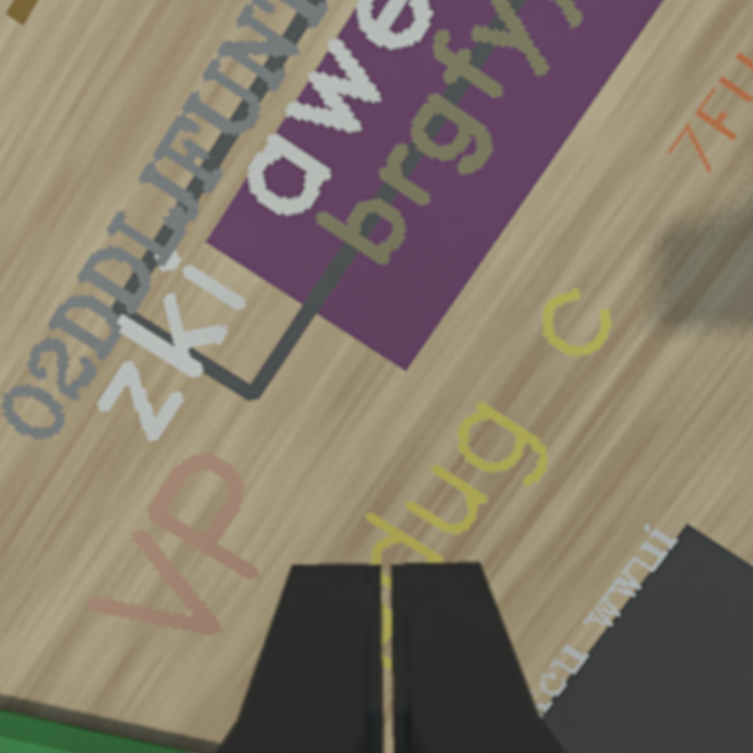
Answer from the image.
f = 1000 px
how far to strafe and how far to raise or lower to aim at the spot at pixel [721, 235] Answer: 2.8 inches to the right and 0.9 inches up
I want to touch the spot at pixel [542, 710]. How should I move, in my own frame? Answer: 1.4 inches to the right, 3.4 inches down and 4.6 inches forward
